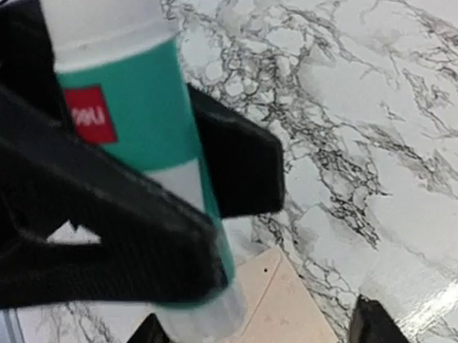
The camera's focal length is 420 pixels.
When painting this scene from back to front, would the envelope at (286, 331) be painted after the green glue stick at (118, 72)?
=> No.
Turn this picture upside down. Is the envelope at (286, 331) then on the left or right of the green glue stick at (118, 72)?
=> Left.
From the camera's view, which of left or right makes the statement 'the green glue stick at (118, 72) lies to the ___ of the envelope at (286, 331)' untrue?
=> Right.
If the only one of the green glue stick at (118, 72) and the envelope at (286, 331) left unmoved is the one nearest the lens, is the green glue stick at (118, 72) left unmoved?
=> Yes.
